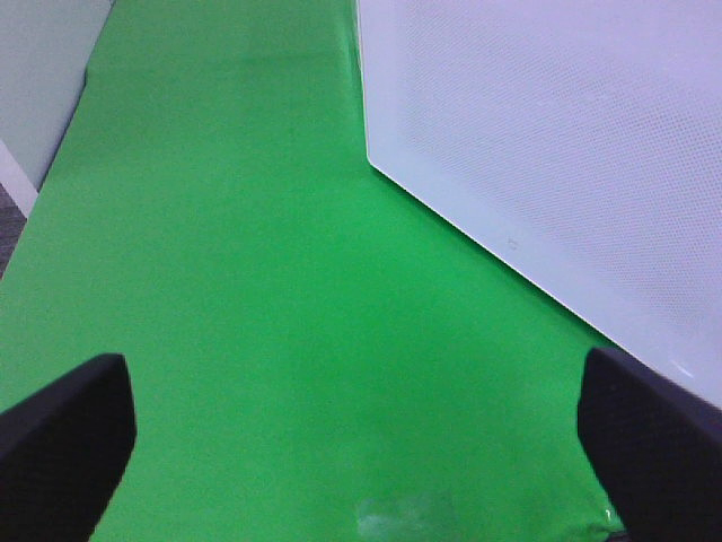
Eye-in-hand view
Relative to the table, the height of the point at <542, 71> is 182mm.
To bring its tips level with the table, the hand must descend 256mm.
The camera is 367mm above the table.
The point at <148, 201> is 0mm above the table.
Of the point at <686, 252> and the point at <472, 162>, the point at <472, 162> is lower.
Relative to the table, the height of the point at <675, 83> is 206mm.
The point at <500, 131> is 127mm above the table.
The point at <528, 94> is 163mm above the table.
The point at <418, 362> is 0mm above the table.
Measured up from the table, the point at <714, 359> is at 53mm.
